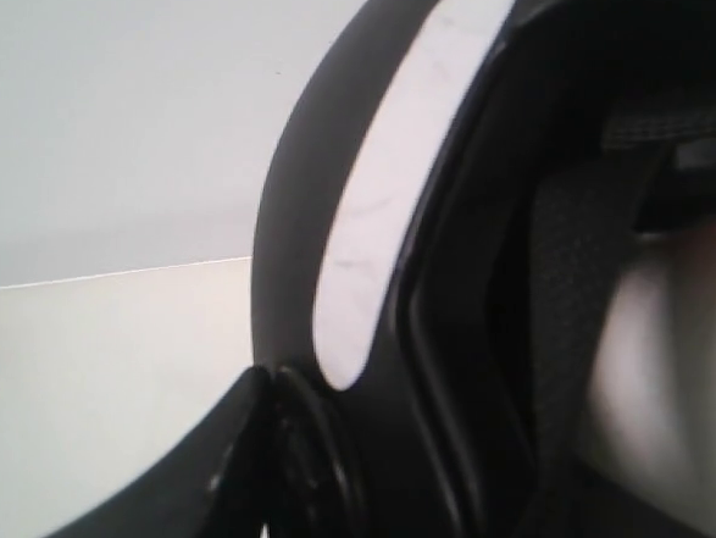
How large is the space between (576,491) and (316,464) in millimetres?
35

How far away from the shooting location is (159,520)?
0.069m

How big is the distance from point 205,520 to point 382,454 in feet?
0.076

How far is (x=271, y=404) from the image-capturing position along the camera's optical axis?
0.104m

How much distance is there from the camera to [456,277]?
0.264ft

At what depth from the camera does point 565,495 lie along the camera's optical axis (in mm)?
74

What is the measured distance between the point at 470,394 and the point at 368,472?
17 millimetres

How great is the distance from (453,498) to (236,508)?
0.031 metres

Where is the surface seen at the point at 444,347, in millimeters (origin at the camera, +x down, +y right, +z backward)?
(10, 11, -79)

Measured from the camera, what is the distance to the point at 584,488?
0.076 meters

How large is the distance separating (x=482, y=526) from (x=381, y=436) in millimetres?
17

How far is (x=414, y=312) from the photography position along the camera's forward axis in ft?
0.260

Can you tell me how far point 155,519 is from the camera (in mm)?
69

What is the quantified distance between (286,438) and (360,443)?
1.6 cm

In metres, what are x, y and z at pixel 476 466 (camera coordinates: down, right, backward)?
(0.024, 0.014, -0.073)

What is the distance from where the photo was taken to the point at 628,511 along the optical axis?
0.071 m

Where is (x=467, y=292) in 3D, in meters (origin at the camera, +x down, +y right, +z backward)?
(0.003, 0.015, -0.081)

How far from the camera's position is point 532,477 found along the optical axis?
78 mm
